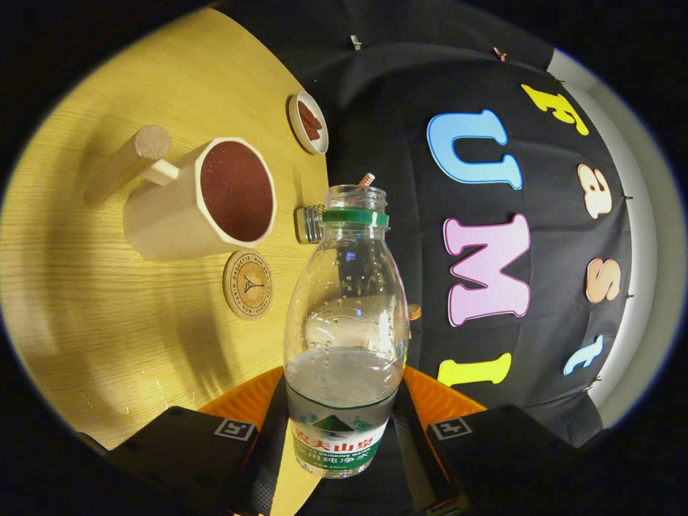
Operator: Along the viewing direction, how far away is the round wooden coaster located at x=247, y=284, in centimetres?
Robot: 26.7
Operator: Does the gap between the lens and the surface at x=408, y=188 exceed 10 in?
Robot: Yep
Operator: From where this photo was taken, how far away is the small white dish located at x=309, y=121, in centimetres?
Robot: 55.8
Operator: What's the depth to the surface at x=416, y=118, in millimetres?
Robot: 639
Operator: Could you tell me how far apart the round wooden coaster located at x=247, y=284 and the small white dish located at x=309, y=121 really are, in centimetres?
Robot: 55.5
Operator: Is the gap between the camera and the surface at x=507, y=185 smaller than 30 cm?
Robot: Nope
